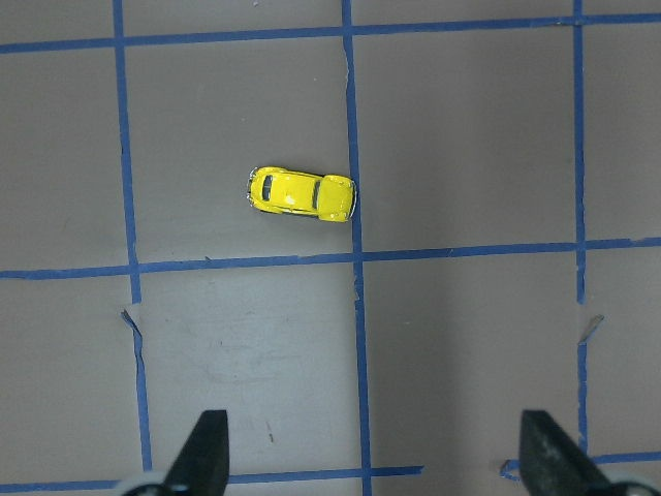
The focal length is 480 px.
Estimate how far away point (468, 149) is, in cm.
50.9
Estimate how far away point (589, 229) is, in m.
0.515
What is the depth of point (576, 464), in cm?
11.4
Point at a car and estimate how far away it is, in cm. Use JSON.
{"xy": [279, 190], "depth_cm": 47.7}
